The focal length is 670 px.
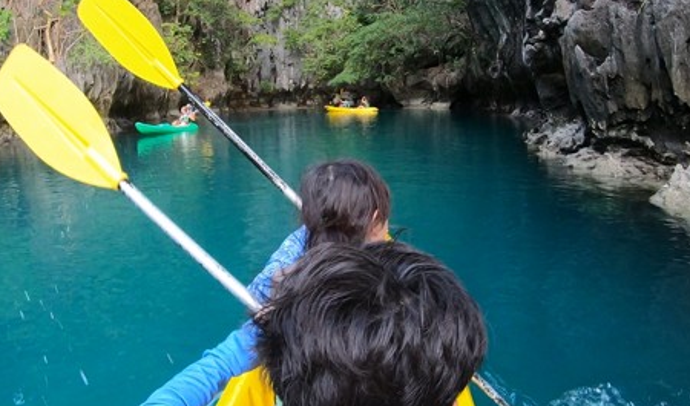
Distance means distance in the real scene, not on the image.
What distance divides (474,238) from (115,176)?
4454mm

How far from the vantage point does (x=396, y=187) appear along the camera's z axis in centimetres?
911

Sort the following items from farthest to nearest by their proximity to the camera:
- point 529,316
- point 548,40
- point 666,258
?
point 548,40 → point 666,258 → point 529,316

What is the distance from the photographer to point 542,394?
3.57 metres

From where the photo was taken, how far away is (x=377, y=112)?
76.8ft

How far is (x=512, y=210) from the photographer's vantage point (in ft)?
25.0

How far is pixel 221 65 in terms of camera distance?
26.6m

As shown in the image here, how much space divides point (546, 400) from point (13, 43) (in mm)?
16924

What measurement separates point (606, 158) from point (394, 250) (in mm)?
9364

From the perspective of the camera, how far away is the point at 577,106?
10758mm

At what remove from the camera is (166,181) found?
10159 millimetres

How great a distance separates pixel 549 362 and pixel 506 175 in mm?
6091

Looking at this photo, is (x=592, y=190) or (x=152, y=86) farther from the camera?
(x=152, y=86)

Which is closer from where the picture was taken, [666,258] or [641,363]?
[641,363]

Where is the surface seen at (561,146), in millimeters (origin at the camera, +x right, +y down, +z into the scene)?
(3460, -908, 11046)

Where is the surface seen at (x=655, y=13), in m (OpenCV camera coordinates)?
(3.43, -2.11, 7.72)

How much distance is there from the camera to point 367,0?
87.7 feet

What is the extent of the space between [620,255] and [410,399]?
5373 mm

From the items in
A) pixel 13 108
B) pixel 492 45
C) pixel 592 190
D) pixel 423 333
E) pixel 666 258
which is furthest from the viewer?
pixel 492 45

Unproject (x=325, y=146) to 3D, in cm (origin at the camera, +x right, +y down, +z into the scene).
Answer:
(-41, -119, 1409)

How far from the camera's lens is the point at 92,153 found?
2.74m

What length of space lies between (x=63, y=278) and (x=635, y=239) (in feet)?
16.5

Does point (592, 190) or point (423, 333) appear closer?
point (423, 333)
